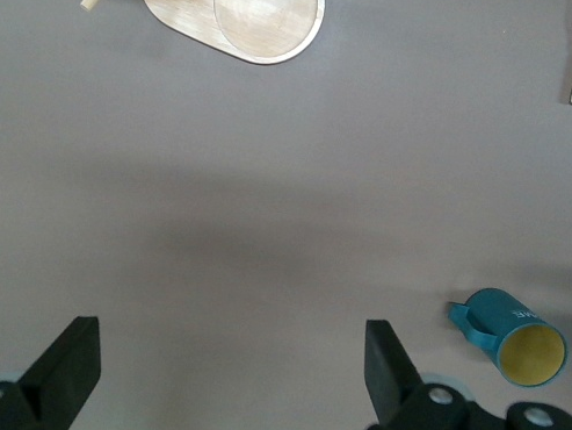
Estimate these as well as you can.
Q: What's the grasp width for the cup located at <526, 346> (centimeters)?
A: That'd be about 7.2 centimeters.
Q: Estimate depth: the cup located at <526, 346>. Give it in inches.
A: It's roughly 20.3 inches from the lens.
